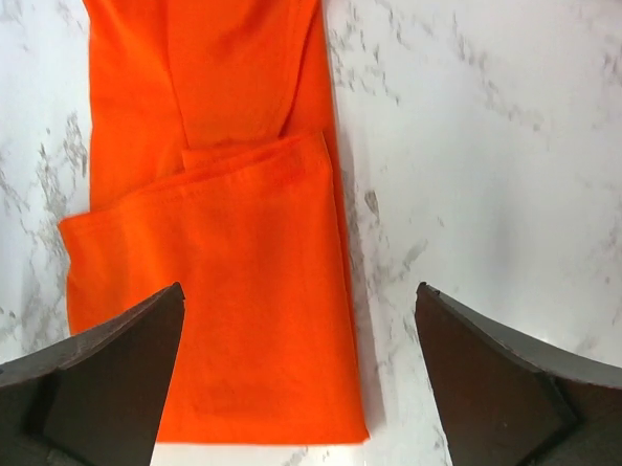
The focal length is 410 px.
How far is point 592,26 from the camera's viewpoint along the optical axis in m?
0.210

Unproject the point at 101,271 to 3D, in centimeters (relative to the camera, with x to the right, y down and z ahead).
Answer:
(-15.5, 2.9, 29.8)

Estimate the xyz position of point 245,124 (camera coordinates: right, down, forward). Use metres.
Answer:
(-0.042, -0.070, 0.265)

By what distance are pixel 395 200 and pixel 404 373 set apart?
0.320 ft

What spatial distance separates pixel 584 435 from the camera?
61mm

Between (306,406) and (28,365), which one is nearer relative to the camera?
(28,365)

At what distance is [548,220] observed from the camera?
0.684ft

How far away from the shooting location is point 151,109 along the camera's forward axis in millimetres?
302

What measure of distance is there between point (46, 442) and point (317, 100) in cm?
22.8

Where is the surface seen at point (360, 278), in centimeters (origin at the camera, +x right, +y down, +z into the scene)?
(2.9, 2.7, 24.2)

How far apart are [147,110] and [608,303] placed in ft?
1.022

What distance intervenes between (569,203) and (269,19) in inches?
8.14

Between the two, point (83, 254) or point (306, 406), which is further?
point (83, 254)

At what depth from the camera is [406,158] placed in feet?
0.784

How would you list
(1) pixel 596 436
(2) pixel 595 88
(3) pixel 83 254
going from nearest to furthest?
(1) pixel 596 436, (2) pixel 595 88, (3) pixel 83 254

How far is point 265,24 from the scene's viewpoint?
265mm

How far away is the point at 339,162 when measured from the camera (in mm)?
254

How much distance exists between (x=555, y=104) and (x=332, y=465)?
0.767 feet

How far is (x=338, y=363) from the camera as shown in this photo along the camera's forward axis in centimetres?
22.4

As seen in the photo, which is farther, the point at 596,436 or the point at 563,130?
the point at 563,130

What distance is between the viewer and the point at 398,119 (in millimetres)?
243

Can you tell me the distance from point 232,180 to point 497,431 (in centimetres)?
21.0

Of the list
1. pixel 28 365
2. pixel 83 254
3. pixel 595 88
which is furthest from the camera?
pixel 83 254
